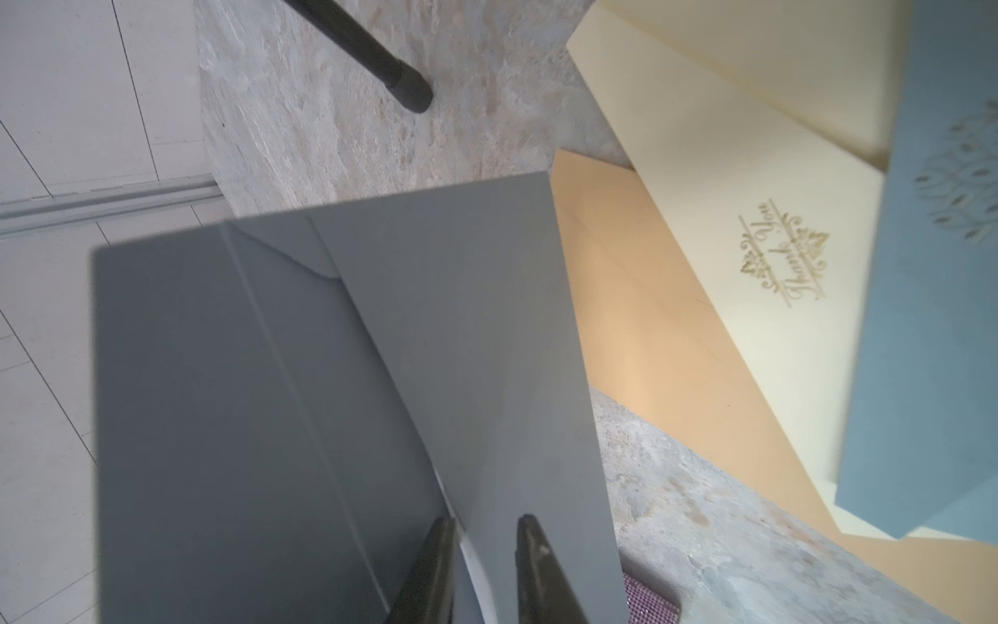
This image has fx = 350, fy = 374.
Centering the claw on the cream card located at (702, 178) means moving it 8.3 centimetres right and 7.7 centimetres up.
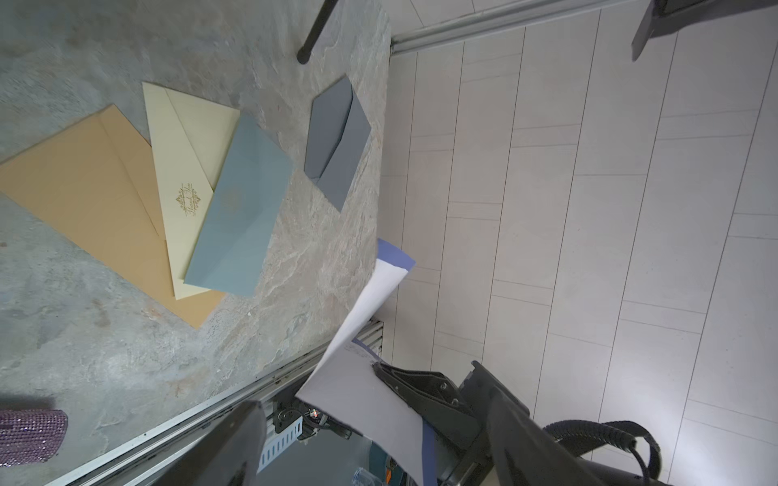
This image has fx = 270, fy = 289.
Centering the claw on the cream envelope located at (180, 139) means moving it 22.3 centimetres left and 6.0 centimetres up.
